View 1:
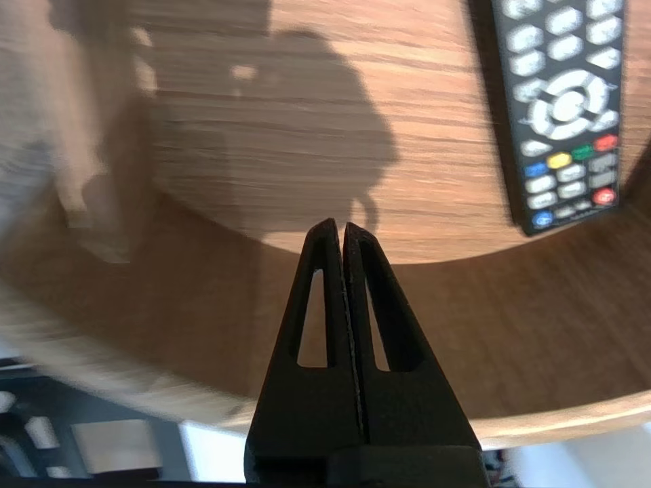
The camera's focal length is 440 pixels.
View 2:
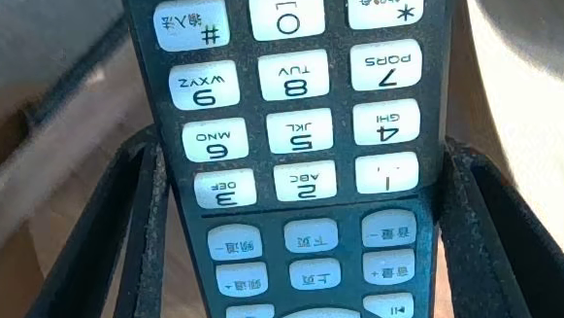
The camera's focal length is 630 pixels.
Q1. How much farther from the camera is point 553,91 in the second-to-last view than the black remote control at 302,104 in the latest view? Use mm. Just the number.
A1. 96

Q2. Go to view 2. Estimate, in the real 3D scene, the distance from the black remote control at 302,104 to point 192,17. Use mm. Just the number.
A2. 20

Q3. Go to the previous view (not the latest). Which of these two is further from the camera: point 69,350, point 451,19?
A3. point 451,19

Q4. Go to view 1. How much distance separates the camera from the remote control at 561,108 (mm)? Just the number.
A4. 194

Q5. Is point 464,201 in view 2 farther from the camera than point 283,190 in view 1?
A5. No

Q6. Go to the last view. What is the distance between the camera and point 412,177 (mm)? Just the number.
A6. 100

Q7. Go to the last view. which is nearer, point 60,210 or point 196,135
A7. point 196,135

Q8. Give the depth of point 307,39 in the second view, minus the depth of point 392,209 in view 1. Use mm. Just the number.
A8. -152

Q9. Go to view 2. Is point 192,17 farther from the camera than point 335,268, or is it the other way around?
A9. point 335,268

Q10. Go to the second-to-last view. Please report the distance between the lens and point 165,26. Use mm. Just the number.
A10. 180

